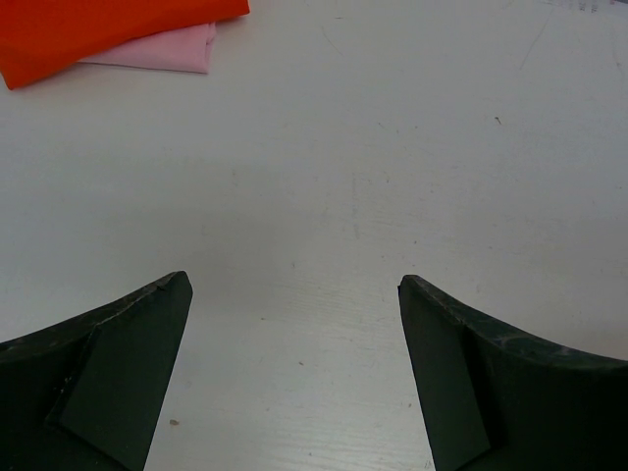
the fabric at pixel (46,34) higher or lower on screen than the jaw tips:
higher
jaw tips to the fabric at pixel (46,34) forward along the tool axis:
25.8 centimetres
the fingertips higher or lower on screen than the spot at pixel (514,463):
higher
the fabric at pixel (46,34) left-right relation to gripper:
left
